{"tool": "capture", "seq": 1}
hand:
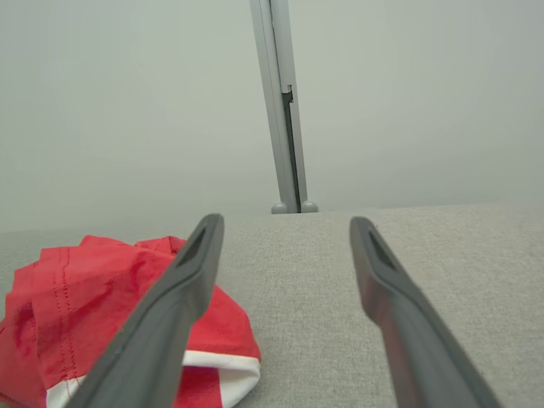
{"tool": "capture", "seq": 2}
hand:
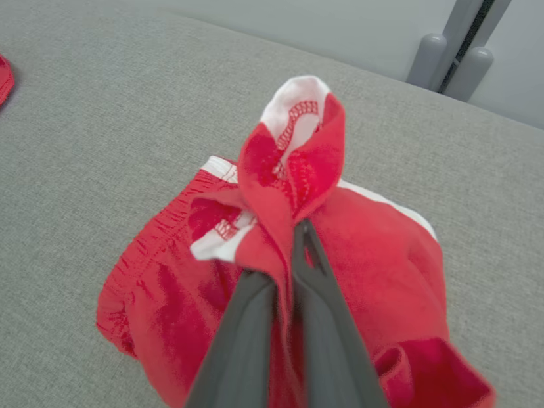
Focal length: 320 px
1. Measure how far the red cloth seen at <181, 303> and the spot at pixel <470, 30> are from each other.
54.6 centimeters
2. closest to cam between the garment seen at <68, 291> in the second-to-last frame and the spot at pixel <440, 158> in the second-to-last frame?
The garment seen at <68, 291> in the second-to-last frame
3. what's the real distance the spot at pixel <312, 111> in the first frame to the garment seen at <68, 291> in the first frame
56.1 centimeters
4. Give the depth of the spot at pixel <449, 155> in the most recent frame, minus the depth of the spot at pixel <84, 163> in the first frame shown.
-57.4 centimeters
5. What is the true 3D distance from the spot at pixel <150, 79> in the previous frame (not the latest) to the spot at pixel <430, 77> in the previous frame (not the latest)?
56.6 centimeters
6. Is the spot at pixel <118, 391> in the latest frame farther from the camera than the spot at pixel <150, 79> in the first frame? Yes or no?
No
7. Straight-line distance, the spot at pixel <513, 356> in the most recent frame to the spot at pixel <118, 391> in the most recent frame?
22.3 centimeters
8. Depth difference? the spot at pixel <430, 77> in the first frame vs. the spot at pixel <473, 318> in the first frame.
35.6 centimeters
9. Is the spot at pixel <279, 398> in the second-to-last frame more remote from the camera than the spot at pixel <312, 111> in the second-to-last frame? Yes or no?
No
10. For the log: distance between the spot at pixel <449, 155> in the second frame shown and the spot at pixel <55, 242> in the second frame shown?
29.1 centimeters
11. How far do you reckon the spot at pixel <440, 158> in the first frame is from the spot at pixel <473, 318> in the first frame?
49.3 centimeters
